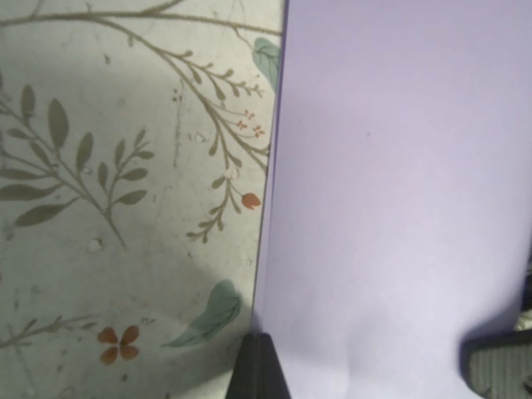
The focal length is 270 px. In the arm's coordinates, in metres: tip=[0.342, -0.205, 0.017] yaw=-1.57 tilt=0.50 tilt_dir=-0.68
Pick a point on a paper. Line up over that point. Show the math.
Paper: at (424, 44)
Going straight down, the gripper lands at: (252, 343)
Offset right in the image ≈ 0.056 m
Offset up in the image ≈ 0.097 m
Image right, in the arm's axes = (cos(yaw), sin(yaw)) = (cos(-1.57), sin(-1.57)) = (0.001, -1.000)
Image up, in the arm's axes = (-sin(yaw), cos(yaw)) = (1.000, 0.001)
Move = offset right × image right + offset up × image up = 0.056 × (0.001, -1.000) + 0.097 × (1.000, 0.001) = (0.097, -0.056) m
Target = tip + move = (0.342, -0.205) + (0.097, -0.056) = (0.439, -0.261) m
Length of the move = √(0.097² + (-0.056)²) = 0.112 m
Lined up already (within 0.02 m)? 0.112 ≥ 0.02, so no
